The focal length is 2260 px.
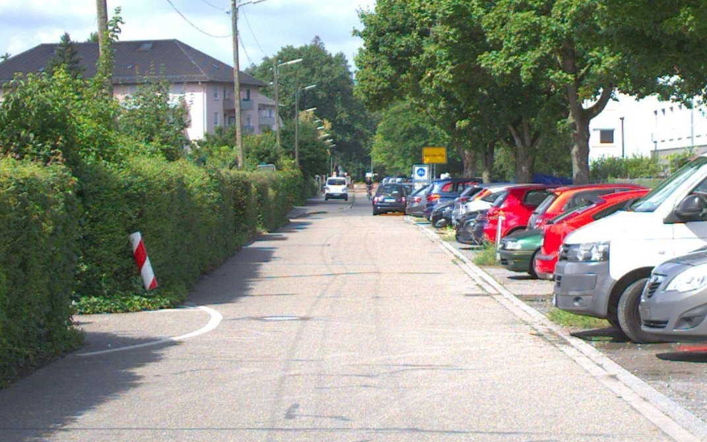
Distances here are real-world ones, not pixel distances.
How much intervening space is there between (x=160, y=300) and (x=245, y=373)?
9619mm

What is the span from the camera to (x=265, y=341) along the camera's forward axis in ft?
73.1

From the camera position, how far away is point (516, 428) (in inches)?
565

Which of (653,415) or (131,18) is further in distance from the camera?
(131,18)

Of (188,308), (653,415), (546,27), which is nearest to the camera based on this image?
(653,415)

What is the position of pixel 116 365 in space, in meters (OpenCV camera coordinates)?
(-2.03, 1.23, 19.42)

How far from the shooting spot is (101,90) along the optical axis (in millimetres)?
30523

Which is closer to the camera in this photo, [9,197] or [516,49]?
[9,197]

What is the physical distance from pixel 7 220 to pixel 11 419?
83.6 inches

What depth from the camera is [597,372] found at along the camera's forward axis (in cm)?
1870

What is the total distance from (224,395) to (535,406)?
2338 mm

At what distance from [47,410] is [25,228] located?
241 centimetres

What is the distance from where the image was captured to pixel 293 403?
16118 mm

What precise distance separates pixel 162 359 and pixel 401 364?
221 cm

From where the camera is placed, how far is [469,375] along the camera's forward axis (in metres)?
18.4

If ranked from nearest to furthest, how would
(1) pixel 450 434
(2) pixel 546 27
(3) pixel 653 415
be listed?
(1) pixel 450 434 → (3) pixel 653 415 → (2) pixel 546 27

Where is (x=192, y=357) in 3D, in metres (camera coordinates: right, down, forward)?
(-1.44, 1.21, 20.27)

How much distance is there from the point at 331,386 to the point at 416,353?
11.5ft

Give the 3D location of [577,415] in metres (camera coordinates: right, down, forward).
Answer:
(1.51, 1.30, 15.18)

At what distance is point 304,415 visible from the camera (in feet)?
49.7

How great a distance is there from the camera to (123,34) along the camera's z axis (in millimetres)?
35129

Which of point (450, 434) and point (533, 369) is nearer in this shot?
point (450, 434)

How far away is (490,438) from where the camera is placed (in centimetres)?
1379
